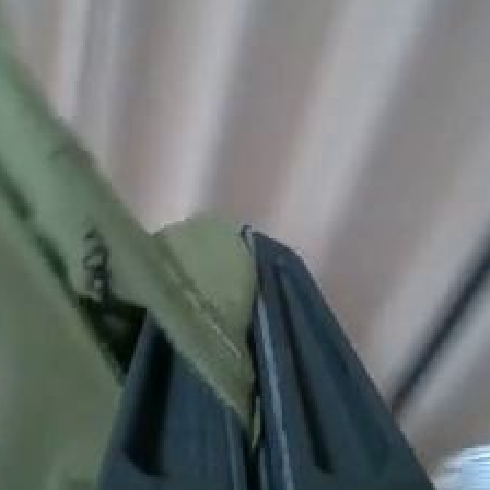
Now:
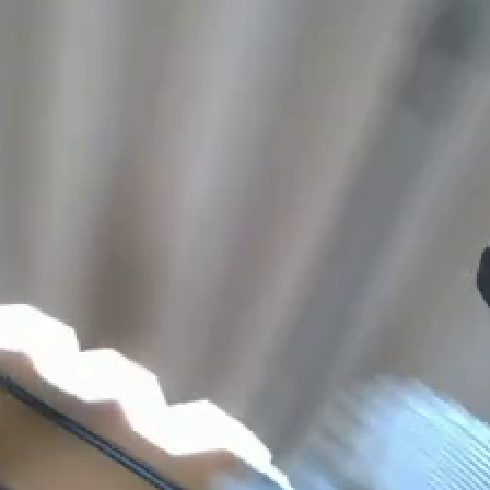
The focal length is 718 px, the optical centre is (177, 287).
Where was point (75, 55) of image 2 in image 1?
[195, 74]
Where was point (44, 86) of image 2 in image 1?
[161, 101]
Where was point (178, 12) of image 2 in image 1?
[302, 39]
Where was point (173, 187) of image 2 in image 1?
[279, 209]
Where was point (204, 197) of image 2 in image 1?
[309, 223]
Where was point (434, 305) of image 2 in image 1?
out of view
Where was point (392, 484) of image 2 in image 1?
out of view
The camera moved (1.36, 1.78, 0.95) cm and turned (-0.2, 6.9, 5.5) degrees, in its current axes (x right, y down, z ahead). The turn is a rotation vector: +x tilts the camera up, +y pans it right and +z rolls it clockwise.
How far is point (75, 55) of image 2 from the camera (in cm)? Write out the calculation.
Match in image 1: (195, 74)
Lens distortion: small
Without the rotation = (195, 74) rotated by (0.2, -6.9, -5.5) degrees = (88, 73)
Shift in y = 73 − 55 = 18 px
Pixels from centre = 73 − 287 = -214 px
Depth = (focal length × move down − pixels from centre × move ahead) / shift = (718 × 1.78 − (-214) × 0.95) / 18 = (1278.04 − (-203.3)) / 18 = 1481.34 / 18 = 82.3 cm
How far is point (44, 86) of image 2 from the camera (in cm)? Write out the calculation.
Match in image 1: (161, 101)
Lens distortion: small
Without the rotation = (161, 101) rotated by (0.2, -6.9, -5.5) degrees = (56, 103)
Shift in y = 103 − 86 = 17 px
Pixels from centre = 103 − 287 = -184 px
Depth = (focal length × move down − pixels from centre × move ahead) / shift = (718 × 1.78 − (-184) × 0.95) / 17 = (1278.04 − (-174.8)) / 17 = 1452.84 / 17 = 85.5 cm
